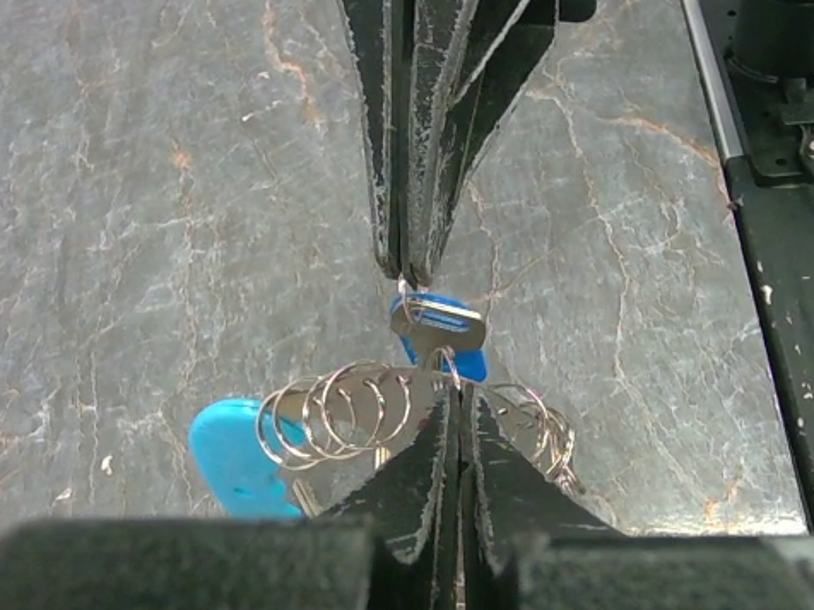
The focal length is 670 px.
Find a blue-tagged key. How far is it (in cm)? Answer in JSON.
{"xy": [431, 322], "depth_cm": 16.4}
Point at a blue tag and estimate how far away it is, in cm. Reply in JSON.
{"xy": [238, 470], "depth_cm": 17.7}
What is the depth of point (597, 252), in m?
0.381
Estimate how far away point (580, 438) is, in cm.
32.5
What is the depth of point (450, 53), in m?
0.129
